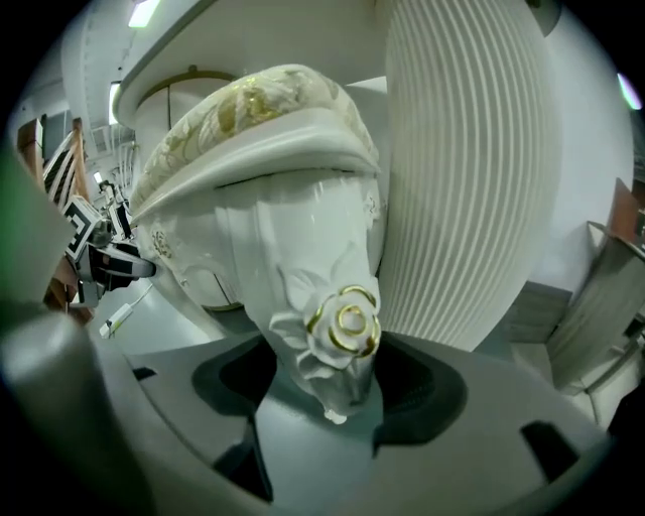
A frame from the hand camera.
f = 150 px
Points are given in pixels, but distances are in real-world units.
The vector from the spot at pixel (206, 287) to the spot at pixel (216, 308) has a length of 0.104 m.
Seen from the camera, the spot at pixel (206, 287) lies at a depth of 0.434 m.
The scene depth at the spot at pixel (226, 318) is 0.473 m.
